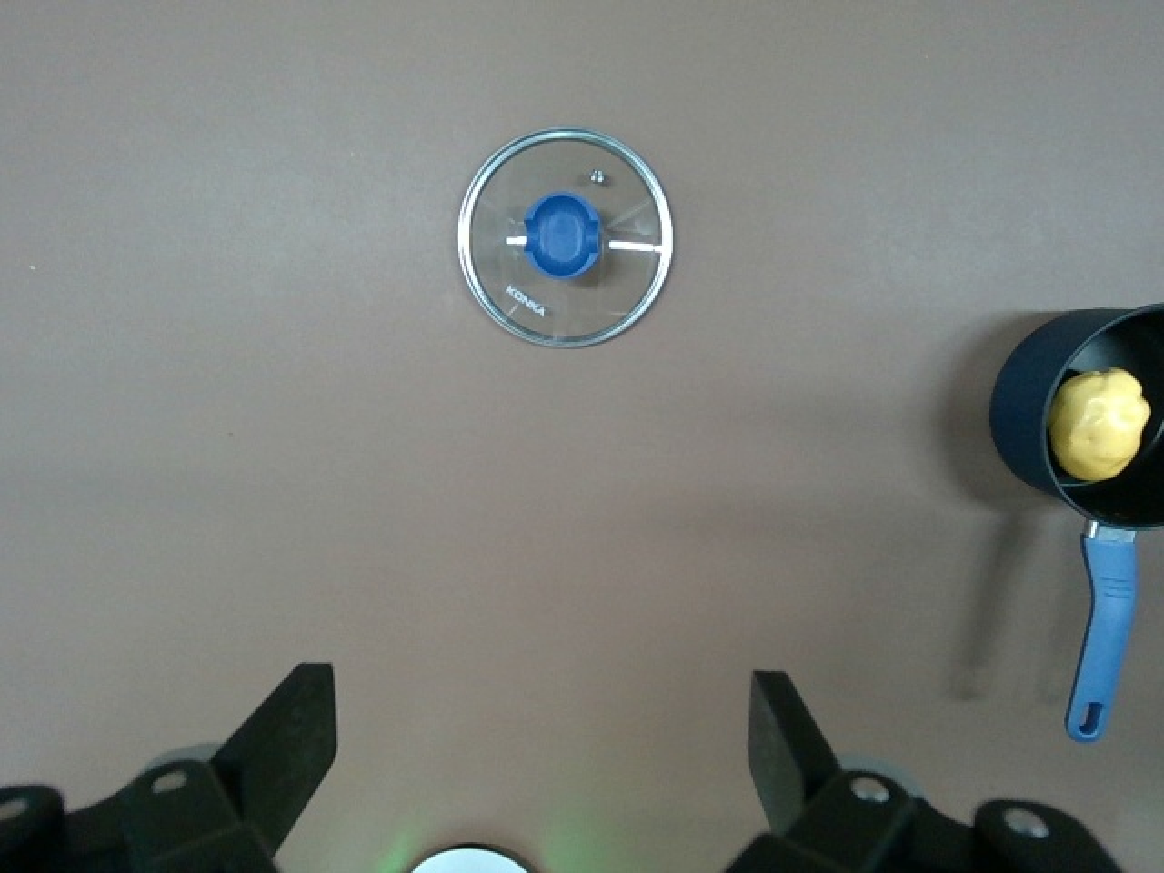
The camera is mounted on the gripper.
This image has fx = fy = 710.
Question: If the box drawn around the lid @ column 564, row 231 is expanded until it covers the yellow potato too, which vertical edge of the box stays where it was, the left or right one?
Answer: Left.

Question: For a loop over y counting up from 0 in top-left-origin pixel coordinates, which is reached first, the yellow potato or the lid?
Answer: The lid.

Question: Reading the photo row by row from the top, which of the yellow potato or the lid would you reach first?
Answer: The lid.

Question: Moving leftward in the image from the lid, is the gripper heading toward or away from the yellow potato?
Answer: Away from.

